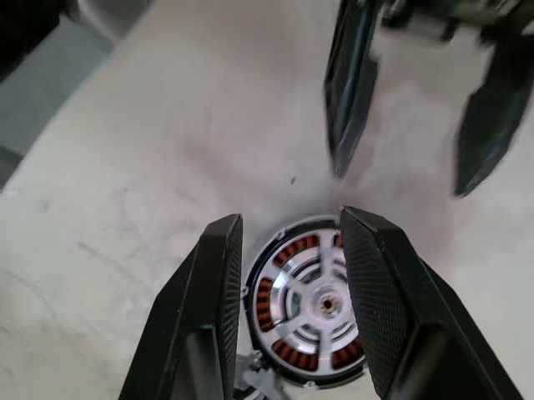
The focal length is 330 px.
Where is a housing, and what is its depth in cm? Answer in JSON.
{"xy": [304, 308], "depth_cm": 18.8}
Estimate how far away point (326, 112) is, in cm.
14.7
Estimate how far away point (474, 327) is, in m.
0.060
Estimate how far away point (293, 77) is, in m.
0.218
